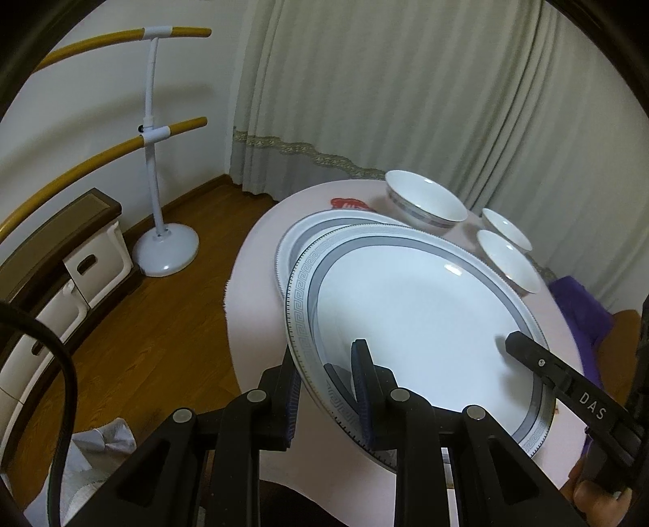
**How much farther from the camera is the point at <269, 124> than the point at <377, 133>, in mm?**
216

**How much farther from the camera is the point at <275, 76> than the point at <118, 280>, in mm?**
258

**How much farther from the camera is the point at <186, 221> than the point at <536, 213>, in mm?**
484

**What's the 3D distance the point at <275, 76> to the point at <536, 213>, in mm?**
1650

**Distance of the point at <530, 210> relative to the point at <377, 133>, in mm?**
918

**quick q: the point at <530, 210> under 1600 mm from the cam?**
Yes.

